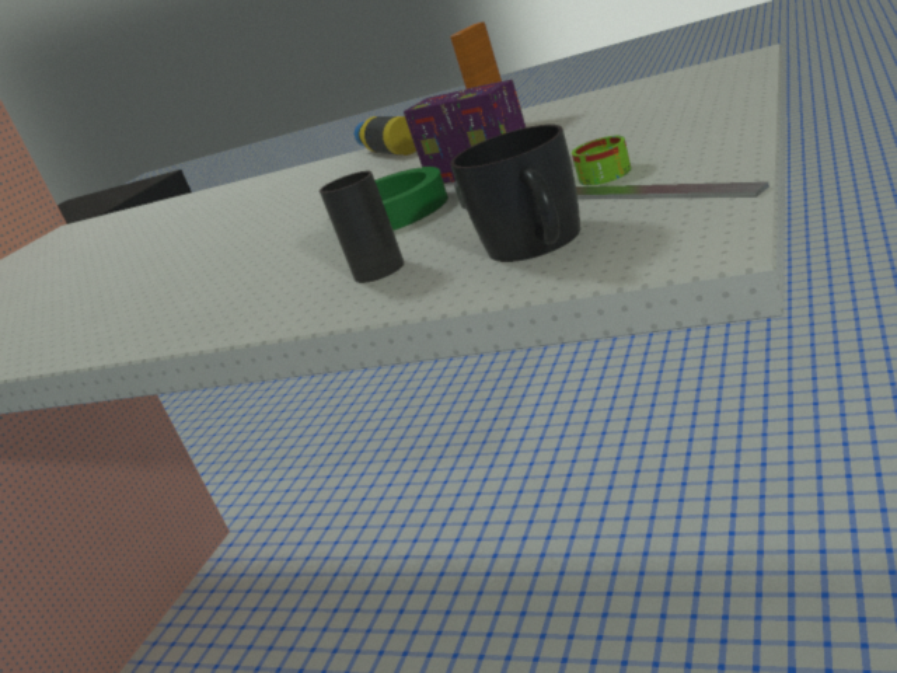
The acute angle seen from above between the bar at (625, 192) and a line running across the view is 47°.
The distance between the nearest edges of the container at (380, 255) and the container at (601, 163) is 150 mm.
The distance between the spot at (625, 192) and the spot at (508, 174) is 115 mm.
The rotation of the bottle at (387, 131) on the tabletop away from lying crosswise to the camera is 60°.
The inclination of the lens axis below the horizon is 23°.
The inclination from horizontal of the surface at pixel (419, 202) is 90°.
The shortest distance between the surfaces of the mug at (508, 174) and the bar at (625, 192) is 36 mm.
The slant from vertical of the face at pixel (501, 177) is 1°.
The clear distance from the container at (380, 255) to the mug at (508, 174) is 63 mm.
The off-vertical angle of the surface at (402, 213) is 0°.
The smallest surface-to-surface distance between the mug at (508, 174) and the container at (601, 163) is 62 mm.
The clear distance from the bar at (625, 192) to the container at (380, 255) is 122 mm.
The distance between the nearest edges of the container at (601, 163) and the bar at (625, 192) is 10 mm.
